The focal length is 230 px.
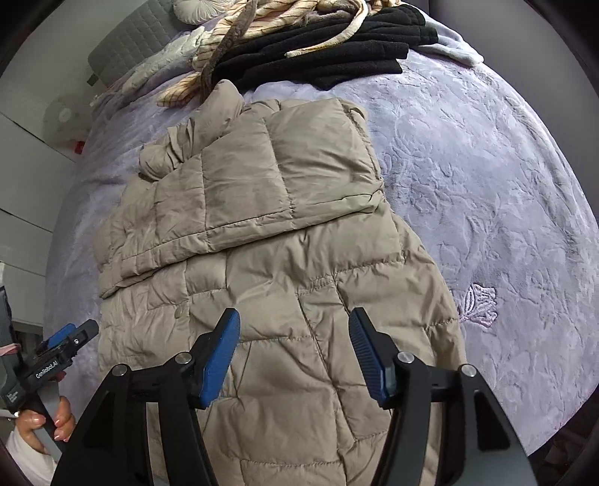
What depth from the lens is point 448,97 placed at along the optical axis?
9.36 inches

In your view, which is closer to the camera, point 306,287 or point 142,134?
point 306,287

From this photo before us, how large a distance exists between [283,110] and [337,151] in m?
0.105

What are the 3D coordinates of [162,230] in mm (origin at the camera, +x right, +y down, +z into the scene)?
(-175, -32, 262)

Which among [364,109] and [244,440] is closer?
[244,440]

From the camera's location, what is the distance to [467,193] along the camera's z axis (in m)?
0.203

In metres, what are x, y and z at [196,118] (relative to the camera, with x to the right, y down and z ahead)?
(-0.152, -0.208, 0.281)

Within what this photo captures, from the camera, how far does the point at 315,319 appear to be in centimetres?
19.0

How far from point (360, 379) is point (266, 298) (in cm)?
10.9

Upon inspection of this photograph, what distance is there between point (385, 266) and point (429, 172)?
0.136m

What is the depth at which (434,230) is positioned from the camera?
0.209 meters

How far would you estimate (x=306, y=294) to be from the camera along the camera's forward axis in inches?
7.97

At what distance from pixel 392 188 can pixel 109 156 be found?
0.955 m

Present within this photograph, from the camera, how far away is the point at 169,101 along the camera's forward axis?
434 mm

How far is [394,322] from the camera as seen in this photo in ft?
0.560

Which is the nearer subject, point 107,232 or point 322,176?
point 322,176

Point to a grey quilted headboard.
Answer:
[127, 45]

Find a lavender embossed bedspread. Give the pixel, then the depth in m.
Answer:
(487, 180), 0.201 m

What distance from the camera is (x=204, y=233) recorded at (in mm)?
239
